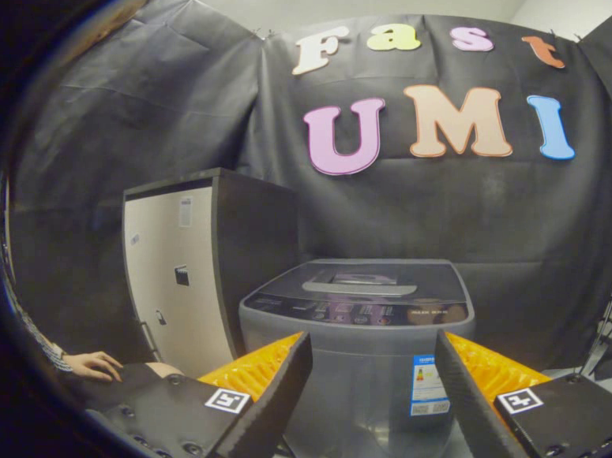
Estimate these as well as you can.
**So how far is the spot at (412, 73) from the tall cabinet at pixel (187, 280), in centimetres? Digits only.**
96.0

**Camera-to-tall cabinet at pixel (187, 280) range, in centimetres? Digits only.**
43.7

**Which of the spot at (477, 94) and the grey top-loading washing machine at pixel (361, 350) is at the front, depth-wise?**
grey top-loading washing machine at pixel (361, 350)

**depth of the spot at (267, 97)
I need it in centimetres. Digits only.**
90.8

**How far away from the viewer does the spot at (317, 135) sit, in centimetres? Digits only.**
84.2

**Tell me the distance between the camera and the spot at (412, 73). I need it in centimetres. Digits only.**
70.0

